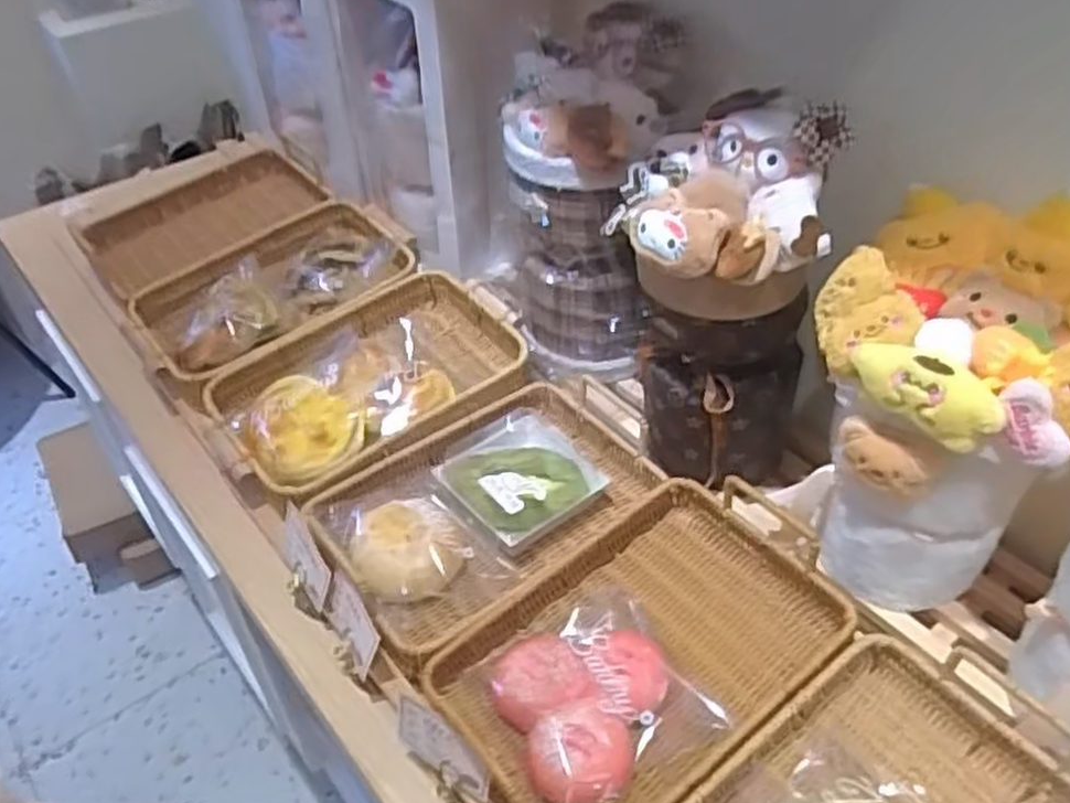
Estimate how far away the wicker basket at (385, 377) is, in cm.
92.6
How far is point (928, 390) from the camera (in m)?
0.57
